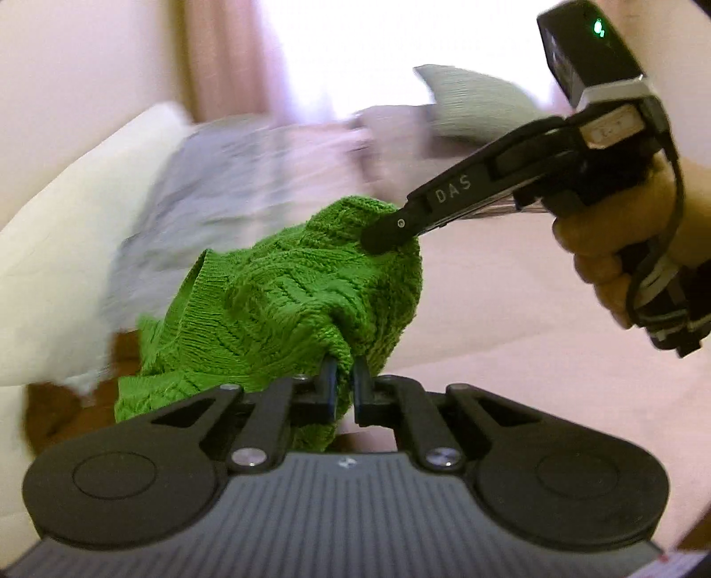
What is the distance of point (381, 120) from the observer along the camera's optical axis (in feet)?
2.69

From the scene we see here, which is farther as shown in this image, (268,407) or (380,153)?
(380,153)

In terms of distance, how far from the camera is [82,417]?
0.34 meters

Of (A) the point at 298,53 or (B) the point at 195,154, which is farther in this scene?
(A) the point at 298,53

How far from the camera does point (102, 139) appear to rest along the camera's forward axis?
0.69 metres

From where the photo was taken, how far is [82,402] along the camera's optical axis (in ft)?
1.15

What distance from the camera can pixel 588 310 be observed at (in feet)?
1.62

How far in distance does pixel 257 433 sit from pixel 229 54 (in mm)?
1817

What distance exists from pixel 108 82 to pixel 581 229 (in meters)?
1.27

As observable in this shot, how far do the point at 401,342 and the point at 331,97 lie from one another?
1516 mm

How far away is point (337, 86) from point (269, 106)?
0.36 metres

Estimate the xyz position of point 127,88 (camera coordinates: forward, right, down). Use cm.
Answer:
(81.5, -83.0, -75.2)

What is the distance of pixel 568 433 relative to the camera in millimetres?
62

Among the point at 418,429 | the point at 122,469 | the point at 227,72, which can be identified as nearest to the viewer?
the point at 122,469

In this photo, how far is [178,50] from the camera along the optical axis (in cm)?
117.6

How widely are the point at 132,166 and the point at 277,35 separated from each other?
3.758 ft

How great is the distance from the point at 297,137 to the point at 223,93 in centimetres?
77.9

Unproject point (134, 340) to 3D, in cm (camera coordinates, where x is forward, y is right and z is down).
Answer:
(42.0, -33.5, 6.8)

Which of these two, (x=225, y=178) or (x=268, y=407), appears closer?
(x=268, y=407)

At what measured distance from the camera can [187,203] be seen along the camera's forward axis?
687 mm

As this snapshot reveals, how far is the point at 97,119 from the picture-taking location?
0.66 m

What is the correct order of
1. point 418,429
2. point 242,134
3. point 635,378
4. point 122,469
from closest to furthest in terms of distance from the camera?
point 122,469 < point 418,429 < point 635,378 < point 242,134

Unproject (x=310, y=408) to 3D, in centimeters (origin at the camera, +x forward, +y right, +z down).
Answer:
(9.8, -1.4, 3.5)
